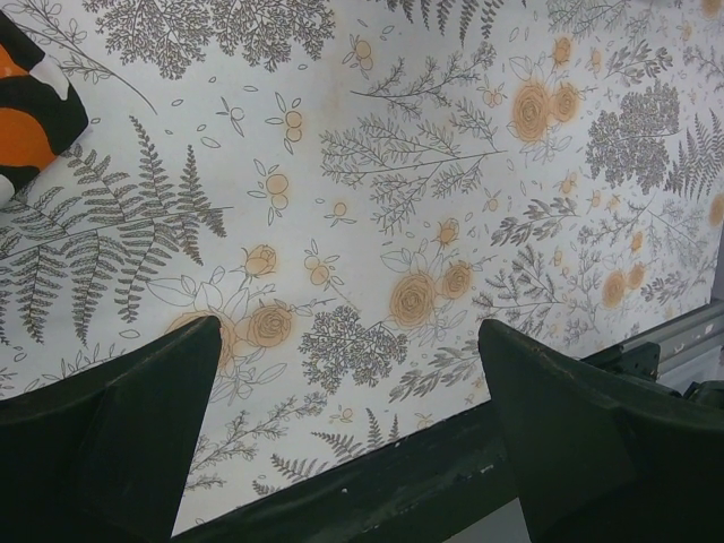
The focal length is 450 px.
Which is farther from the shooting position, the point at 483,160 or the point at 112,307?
the point at 483,160

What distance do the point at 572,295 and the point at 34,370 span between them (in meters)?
0.413

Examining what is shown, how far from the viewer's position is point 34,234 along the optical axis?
196mm

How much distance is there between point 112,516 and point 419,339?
25.9 centimetres

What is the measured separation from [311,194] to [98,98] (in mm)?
114

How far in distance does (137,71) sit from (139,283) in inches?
3.94

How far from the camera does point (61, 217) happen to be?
200 mm

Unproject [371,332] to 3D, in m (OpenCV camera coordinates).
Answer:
(0.013, 0.038, 0.302)

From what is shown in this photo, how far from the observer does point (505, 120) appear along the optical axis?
32.5 cm

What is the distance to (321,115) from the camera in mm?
253

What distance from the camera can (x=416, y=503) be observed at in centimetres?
36.1

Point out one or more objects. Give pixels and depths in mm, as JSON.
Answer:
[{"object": "floral table", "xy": [373, 204], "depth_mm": 282}]

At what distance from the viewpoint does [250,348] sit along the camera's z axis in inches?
10.22

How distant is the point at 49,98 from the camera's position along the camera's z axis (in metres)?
0.163

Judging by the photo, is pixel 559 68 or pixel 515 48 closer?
pixel 515 48

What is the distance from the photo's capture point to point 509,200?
0.345m

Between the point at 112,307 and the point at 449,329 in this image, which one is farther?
the point at 449,329

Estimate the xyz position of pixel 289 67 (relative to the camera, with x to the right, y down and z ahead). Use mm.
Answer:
(-35, -112, 238)
